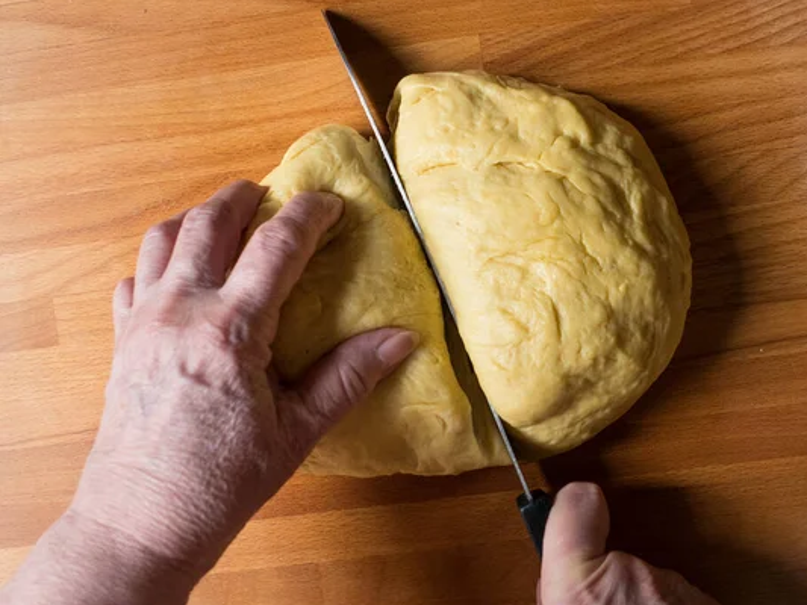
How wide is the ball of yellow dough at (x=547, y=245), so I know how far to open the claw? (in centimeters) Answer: 10 centimeters.
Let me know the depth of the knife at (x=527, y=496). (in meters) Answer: 0.59 meters.
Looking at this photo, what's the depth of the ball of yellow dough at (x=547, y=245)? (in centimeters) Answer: 55 centimeters.
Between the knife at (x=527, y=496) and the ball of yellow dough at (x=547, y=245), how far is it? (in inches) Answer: 5 inches.
